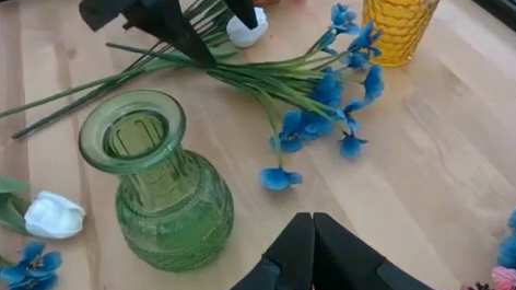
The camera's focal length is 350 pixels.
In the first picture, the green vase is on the left.
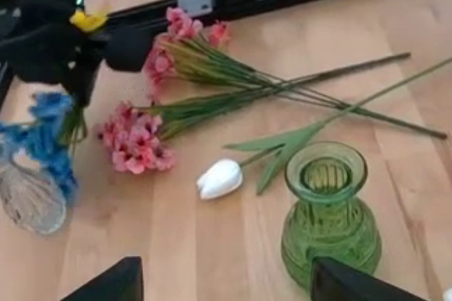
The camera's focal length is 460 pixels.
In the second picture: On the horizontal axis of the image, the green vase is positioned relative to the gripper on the right.
